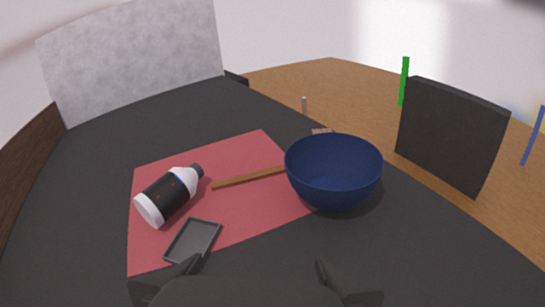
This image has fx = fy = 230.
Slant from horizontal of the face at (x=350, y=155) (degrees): 67°
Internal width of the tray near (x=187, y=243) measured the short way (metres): 0.054 metres
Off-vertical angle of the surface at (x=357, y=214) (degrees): 90°
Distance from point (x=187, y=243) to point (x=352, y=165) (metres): 0.293 metres
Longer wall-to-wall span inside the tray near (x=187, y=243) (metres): 0.078 metres
